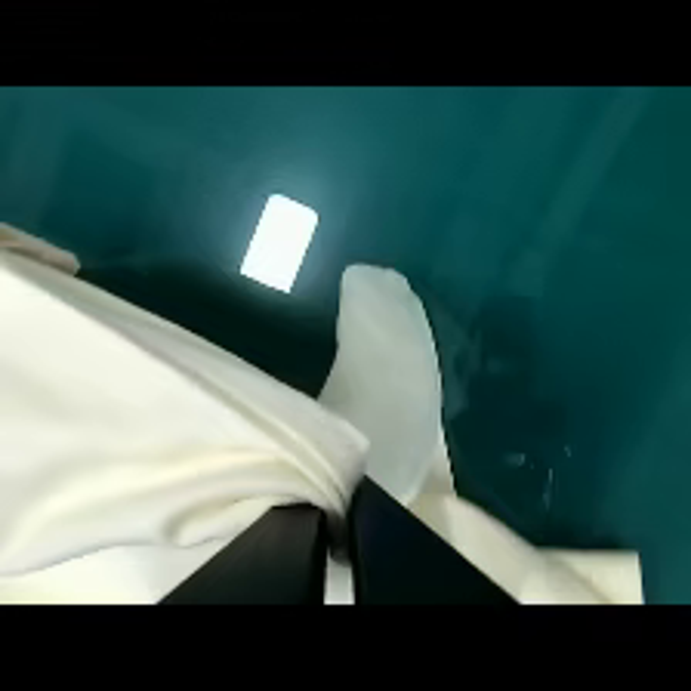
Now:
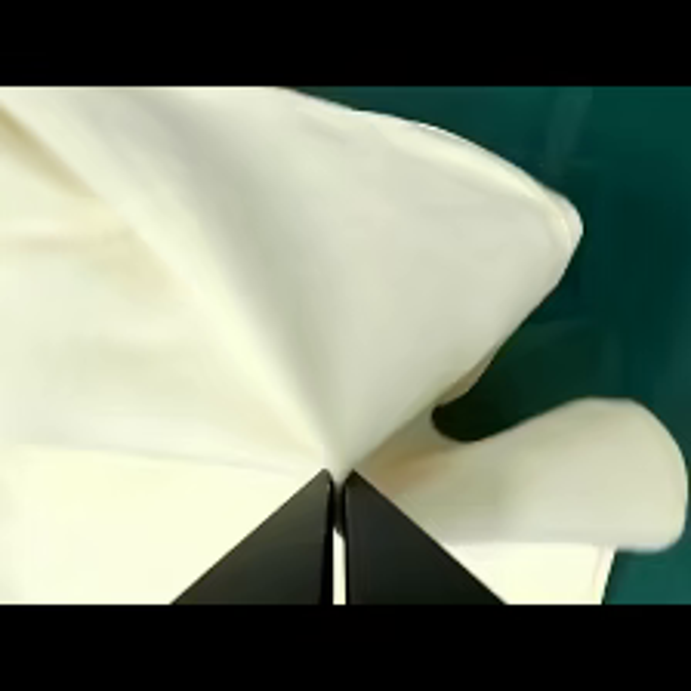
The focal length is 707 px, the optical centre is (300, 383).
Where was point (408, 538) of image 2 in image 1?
on the gripper
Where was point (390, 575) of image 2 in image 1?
on the gripper
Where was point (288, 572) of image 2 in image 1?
on the gripper
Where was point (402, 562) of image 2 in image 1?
on the gripper
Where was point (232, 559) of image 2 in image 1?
on the gripper
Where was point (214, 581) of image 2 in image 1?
on the gripper
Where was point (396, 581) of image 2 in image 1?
on the gripper
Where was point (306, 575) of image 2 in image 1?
on the gripper
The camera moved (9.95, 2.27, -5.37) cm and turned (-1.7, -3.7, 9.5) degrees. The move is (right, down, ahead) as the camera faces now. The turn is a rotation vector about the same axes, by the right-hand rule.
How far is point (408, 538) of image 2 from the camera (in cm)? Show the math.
In image 1: it moves with the camera, so can't triangulate
Depth by eye ≈ 12.9 cm
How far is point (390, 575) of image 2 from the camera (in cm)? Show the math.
In image 1: it moves with the camera, so can't triangulate
Depth by eye ≈ 11.6 cm
